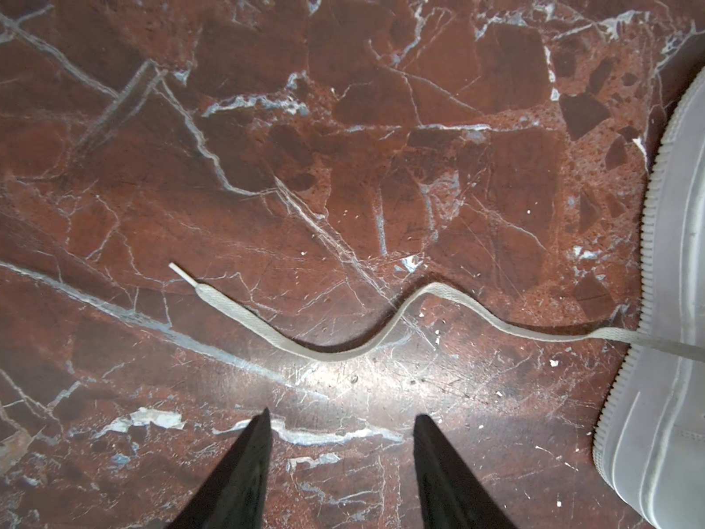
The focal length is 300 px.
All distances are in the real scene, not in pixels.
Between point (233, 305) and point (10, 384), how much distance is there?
5.55 inches

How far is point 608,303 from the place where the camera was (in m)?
0.21

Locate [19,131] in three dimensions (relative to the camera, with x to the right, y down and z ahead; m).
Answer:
(-0.171, -0.064, 0.145)

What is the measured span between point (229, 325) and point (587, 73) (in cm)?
25.0

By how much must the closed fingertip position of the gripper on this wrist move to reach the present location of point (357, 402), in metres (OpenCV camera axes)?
(0.007, 0.035, 0.104)

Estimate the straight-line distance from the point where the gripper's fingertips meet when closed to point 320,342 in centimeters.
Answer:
9.5

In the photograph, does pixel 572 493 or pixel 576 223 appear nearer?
pixel 576 223

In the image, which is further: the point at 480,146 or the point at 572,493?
the point at 572,493

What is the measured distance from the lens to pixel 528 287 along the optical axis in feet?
0.65

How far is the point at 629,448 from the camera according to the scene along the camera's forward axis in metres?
0.20

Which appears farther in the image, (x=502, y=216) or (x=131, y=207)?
(x=502, y=216)

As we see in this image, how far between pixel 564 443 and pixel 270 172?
0.27m

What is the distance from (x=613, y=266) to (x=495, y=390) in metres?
0.11

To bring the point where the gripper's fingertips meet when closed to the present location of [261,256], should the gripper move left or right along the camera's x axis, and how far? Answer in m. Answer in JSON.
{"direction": "left", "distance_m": 0.049}

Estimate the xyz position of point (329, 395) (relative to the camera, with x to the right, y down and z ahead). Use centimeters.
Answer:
(-1.5, 8.0, 19.5)

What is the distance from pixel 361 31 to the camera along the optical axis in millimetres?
156

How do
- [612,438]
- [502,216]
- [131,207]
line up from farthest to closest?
1. [612,438]
2. [502,216]
3. [131,207]

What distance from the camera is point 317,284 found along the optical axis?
180 mm

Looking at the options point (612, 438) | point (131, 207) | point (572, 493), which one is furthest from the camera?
point (572, 493)

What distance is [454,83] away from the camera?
16.6cm

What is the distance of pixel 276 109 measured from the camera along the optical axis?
0.16 meters

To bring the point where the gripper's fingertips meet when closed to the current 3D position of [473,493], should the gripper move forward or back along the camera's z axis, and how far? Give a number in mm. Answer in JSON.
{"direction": "back", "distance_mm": 30}

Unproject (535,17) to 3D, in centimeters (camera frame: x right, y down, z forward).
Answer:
(9.9, -12.6, 16.5)

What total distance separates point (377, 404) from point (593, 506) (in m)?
0.20

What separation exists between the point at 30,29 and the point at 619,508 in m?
0.48

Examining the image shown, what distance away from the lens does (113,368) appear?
0.17 metres

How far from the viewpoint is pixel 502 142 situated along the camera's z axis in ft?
0.58
